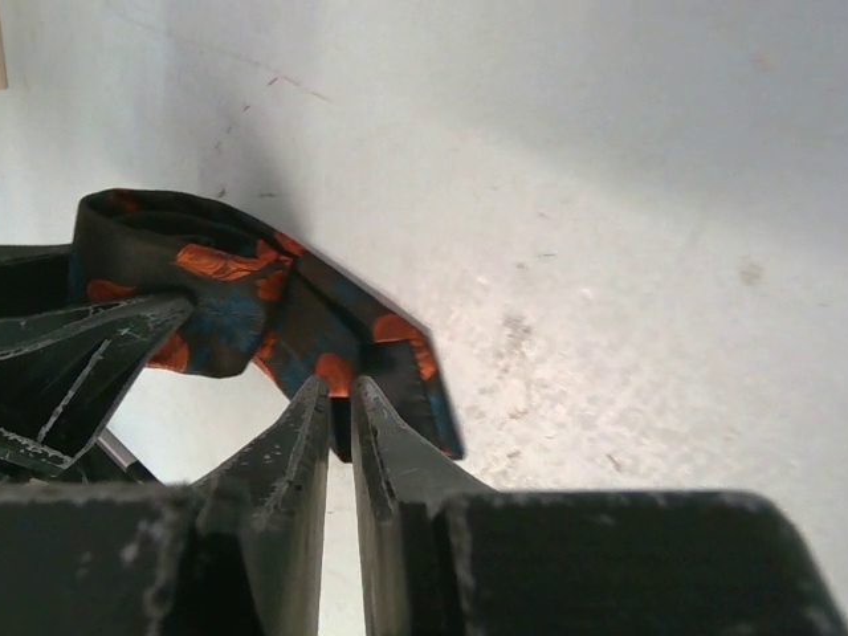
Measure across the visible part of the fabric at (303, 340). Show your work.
Real span ≈ 16.4 cm
Endpoints: (76, 230), (450, 412)
Span in the image = sqrt((450 - 76)^2 + (412 - 230)^2) = 416 px
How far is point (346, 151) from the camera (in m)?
0.220
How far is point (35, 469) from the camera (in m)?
0.213
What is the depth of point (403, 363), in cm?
22.9
